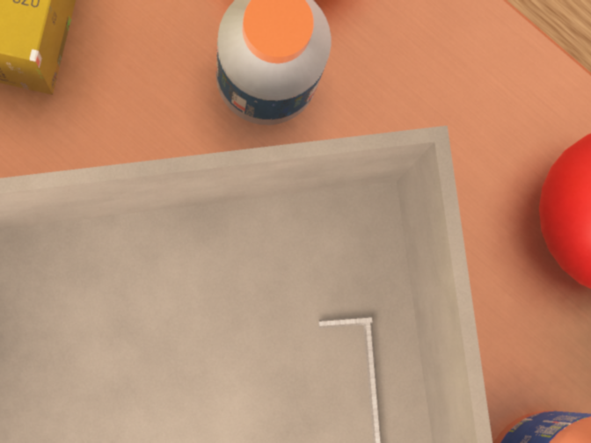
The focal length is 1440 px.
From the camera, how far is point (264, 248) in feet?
2.310

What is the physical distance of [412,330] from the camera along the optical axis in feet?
2.311

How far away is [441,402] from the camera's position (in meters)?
0.657

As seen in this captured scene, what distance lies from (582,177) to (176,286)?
19.9 cm

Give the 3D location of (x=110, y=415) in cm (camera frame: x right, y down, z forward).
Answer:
(-8.8, 9.3, 69.0)

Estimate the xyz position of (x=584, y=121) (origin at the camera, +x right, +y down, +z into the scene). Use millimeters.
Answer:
(145, -50, 725)

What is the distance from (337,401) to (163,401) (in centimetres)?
8.4

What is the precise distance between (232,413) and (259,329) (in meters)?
0.042

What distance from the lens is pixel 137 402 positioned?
2.269ft

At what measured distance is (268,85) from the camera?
637 millimetres

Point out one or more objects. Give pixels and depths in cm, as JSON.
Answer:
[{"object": "bottle", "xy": [271, 58], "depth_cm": 61.6}]

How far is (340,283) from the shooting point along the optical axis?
2.311ft

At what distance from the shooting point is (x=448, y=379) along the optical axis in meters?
0.631

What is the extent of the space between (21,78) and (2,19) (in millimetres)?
52

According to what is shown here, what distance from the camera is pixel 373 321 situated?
2.308 ft
